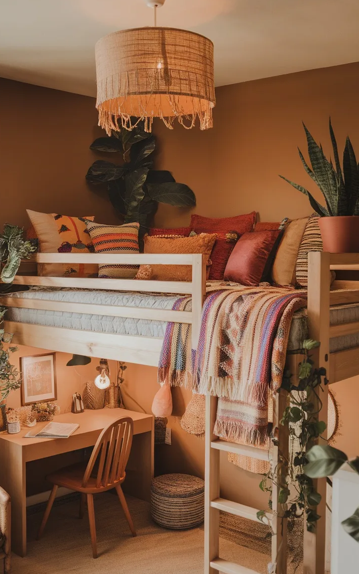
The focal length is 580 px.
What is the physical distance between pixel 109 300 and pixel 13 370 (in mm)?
1197

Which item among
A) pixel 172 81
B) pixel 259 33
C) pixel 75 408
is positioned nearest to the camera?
pixel 172 81

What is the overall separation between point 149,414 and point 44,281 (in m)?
1.50

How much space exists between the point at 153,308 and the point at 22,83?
2.29 metres

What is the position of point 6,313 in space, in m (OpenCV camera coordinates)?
(-1.12, 0.17, 3.72)

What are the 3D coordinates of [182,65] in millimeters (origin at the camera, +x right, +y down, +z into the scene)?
(12, -903, 2331)

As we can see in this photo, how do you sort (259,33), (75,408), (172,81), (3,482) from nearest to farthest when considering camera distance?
(172,81) → (259,33) → (3,482) → (75,408)

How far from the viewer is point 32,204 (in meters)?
4.13

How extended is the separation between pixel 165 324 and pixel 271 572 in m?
1.08

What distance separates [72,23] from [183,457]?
310 cm

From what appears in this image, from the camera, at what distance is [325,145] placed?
11.9 ft

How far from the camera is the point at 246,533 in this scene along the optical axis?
3748 millimetres

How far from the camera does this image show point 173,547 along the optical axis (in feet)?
11.9

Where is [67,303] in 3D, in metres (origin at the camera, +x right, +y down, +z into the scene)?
(-0.61, 0.09, 3.15)

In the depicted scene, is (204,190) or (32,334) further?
(204,190)

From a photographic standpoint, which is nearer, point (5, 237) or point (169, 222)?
point (5, 237)

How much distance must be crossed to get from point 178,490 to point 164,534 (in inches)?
11.4

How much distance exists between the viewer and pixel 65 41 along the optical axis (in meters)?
3.17

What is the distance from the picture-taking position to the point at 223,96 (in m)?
4.17

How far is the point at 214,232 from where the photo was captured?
156 inches

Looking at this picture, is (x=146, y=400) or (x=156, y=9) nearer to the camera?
(x=156, y=9)

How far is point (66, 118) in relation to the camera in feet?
14.2

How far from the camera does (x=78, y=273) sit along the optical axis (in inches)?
154
